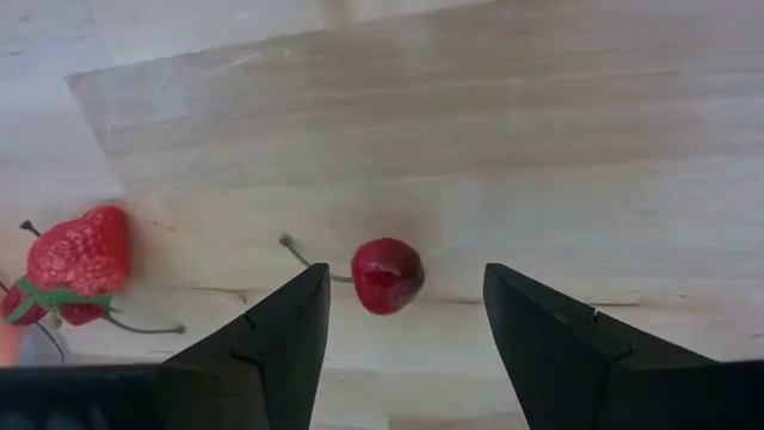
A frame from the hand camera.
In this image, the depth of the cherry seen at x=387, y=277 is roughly 12 centimeters.
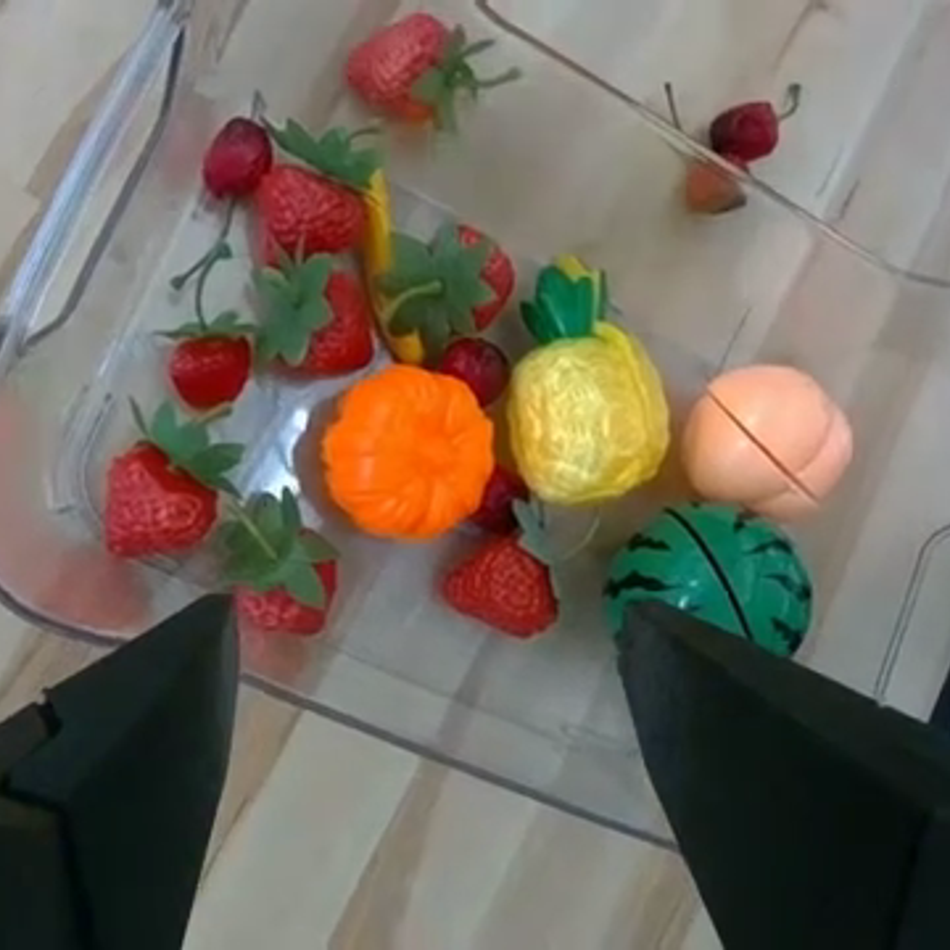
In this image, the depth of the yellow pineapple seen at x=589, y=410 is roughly 25 centimeters.
